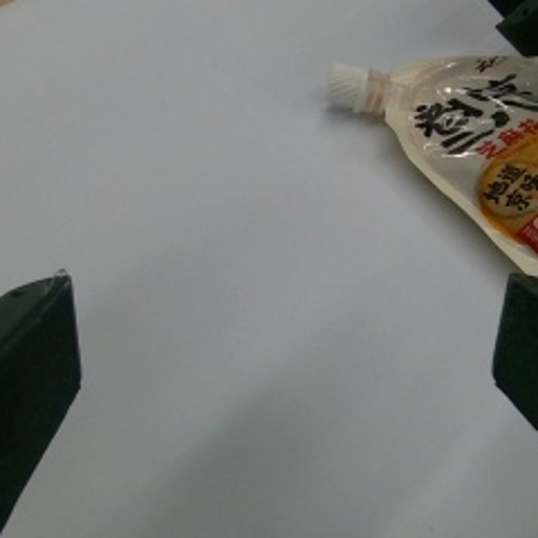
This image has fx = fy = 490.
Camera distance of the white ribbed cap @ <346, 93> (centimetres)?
Approx. 21.8 centimetres.
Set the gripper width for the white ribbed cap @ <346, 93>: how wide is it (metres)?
Approx. 0.017 metres.
